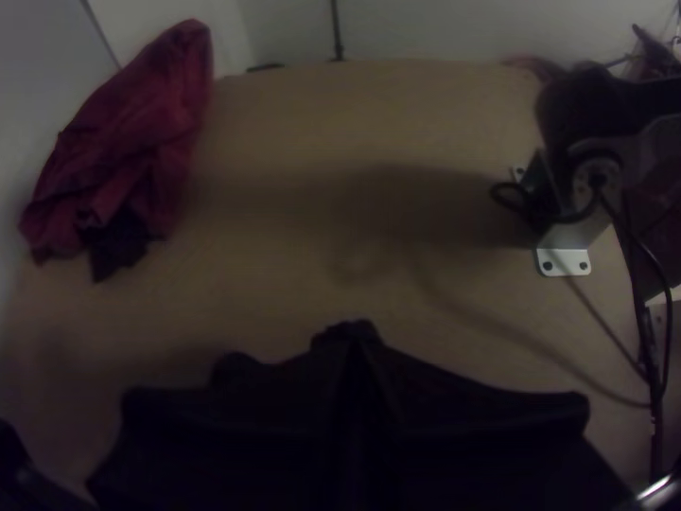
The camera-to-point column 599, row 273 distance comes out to 221 mm.
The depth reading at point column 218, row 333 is 238 mm.
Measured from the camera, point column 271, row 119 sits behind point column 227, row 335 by 106 mm.
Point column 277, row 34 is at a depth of 1418 mm.
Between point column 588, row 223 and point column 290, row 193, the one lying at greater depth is point column 290, row 193.
